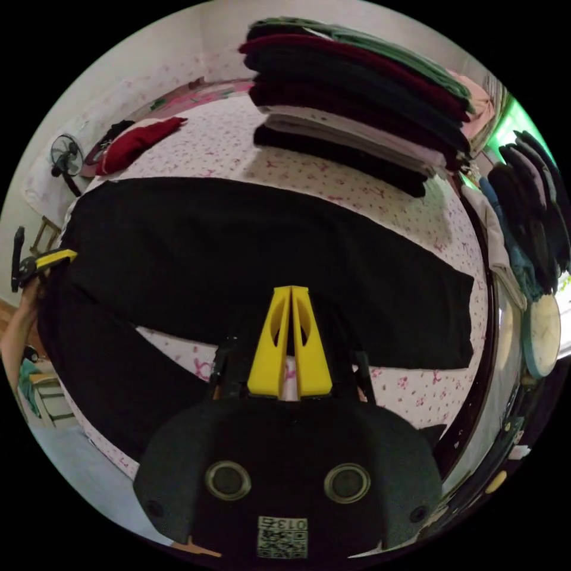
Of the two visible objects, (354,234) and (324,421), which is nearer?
(324,421)

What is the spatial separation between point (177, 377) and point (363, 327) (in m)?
0.214

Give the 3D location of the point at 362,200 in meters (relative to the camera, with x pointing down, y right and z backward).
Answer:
(-0.141, 0.120, -0.226)

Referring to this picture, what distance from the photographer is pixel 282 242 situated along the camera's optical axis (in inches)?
7.51

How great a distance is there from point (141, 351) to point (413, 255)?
1.263ft

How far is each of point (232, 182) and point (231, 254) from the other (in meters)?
0.126

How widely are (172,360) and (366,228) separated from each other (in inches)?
11.47

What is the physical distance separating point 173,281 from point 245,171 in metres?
0.207

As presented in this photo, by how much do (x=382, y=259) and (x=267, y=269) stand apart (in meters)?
0.145

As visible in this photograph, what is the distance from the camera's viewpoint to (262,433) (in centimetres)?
4.0

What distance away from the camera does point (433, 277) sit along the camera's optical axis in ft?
0.628

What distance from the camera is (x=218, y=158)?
247 millimetres

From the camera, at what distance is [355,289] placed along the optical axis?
18.0cm

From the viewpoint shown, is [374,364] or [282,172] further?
[282,172]

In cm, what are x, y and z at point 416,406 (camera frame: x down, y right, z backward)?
(15.7, 17.5, -14.9)

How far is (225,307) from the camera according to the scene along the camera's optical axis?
16.9cm

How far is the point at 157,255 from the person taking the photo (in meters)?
0.180

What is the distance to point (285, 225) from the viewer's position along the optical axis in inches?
7.74

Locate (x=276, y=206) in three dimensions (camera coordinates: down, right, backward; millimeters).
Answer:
(-109, -13, -203)

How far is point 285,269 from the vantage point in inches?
7.19

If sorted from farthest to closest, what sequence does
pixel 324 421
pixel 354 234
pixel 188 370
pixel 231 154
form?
pixel 231 154, pixel 354 234, pixel 188 370, pixel 324 421

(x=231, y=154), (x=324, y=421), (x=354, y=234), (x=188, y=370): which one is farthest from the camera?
(x=231, y=154)

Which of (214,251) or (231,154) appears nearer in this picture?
(214,251)
